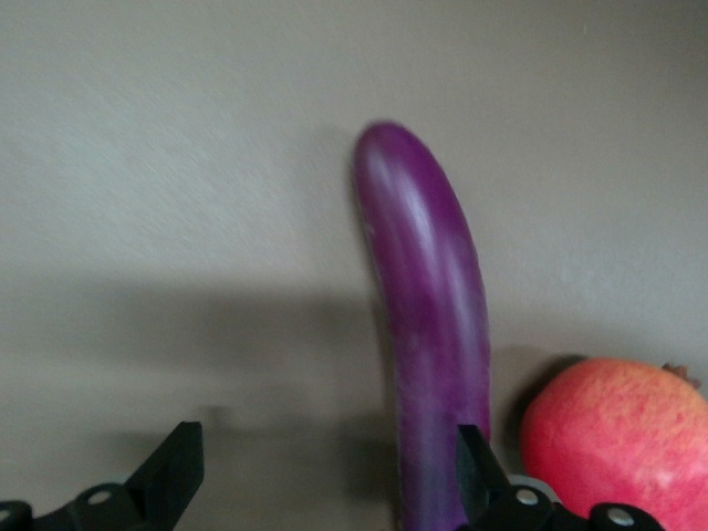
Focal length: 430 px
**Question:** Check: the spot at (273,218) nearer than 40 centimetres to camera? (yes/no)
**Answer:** Yes

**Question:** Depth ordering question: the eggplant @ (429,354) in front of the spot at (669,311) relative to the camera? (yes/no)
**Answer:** Yes

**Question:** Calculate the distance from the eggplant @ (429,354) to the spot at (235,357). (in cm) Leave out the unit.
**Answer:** 7.9

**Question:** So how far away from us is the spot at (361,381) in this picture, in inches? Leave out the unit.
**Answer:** 7.5

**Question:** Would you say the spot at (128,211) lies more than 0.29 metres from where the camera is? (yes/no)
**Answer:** No

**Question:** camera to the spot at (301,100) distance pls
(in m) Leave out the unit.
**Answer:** 0.179

